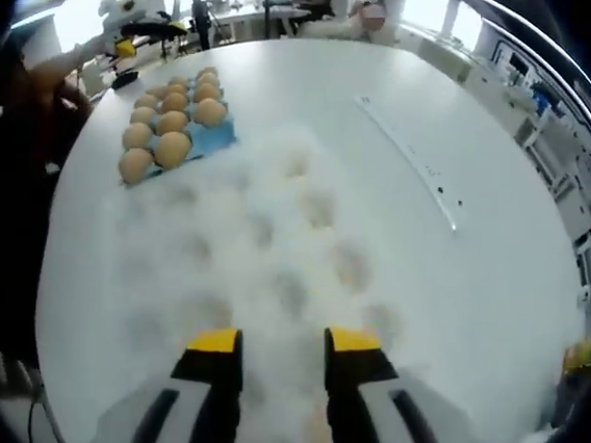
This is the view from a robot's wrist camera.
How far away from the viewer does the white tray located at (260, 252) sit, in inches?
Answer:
That's 6.0 in.
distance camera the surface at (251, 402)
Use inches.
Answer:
Roughly 4.3 in.
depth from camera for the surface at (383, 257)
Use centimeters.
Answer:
Maybe 16.1 cm.
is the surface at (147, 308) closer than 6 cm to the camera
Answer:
no
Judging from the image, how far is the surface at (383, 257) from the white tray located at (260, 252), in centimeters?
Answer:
It's about 9.4 cm.
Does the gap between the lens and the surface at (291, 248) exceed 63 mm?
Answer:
yes
